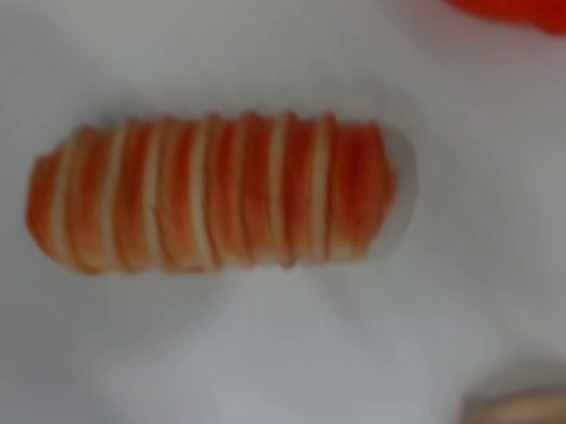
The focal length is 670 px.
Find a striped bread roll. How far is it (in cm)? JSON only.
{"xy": [171, 196], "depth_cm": 24.3}
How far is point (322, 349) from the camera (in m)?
0.260
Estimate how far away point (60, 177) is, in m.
0.250
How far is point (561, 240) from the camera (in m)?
0.254
